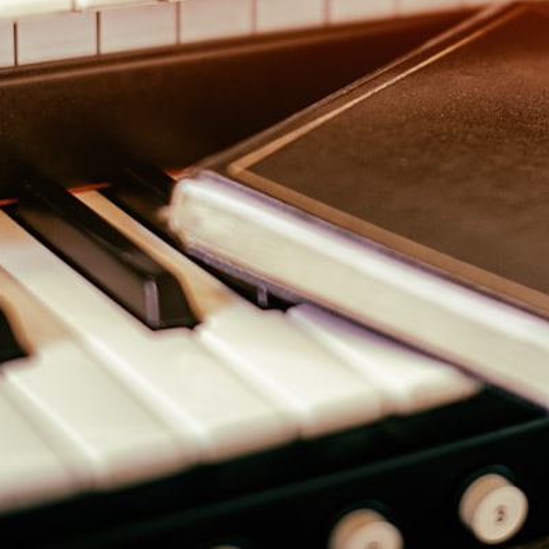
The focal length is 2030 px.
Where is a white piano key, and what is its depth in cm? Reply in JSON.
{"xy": [137, 347], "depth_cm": 37.8}
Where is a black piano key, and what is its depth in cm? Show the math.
Location: (103, 255)
Edge pixels: (22, 191), (194, 325)
Apparent size = √((194 - 22)² + (325 - 191)²) = 218 px
Physical size ≈ 4.3 cm
Distance from the camera = focal length · physical size / apparent size = 2030 · 4.3 / 218 = 40.0 cm
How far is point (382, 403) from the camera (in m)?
0.37
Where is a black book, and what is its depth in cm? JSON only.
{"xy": [510, 198], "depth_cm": 39.5}
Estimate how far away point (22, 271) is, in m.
0.40
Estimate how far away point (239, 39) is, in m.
0.45
